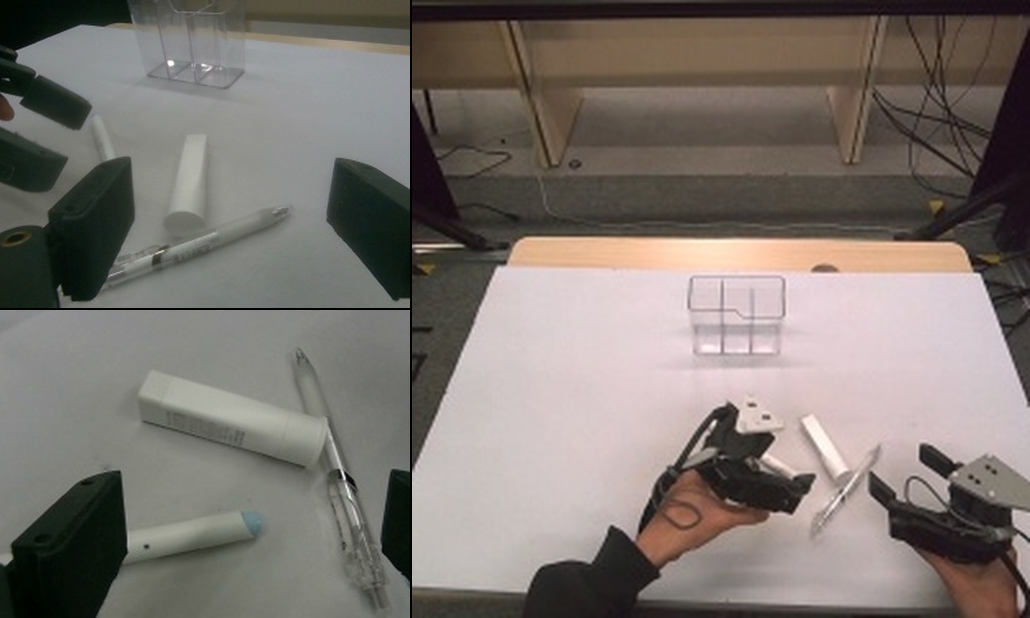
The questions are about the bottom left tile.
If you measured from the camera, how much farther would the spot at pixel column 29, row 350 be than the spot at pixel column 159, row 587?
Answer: roughly 0.055m
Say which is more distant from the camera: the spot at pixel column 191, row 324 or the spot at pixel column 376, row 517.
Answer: the spot at pixel column 191, row 324
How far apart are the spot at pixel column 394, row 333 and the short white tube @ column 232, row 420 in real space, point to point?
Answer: roughly 0.158m
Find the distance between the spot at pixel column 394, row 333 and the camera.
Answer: roughly 0.242m
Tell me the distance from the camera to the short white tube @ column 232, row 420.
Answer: roughly 0.166m
